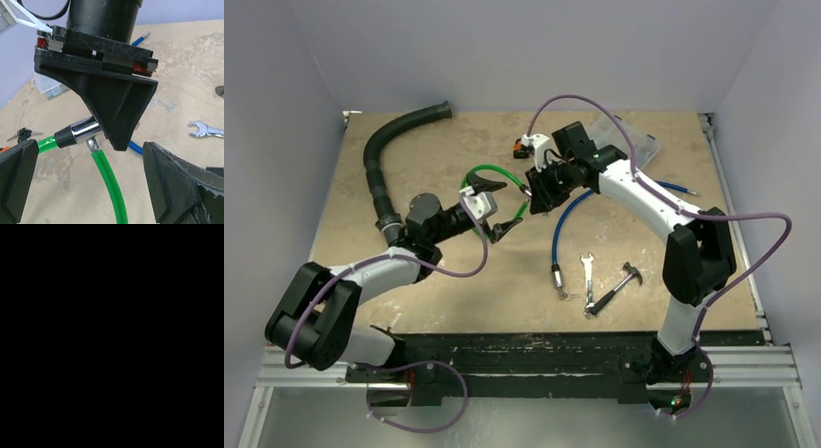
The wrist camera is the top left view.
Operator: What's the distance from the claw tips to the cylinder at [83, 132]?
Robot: About 49 mm.
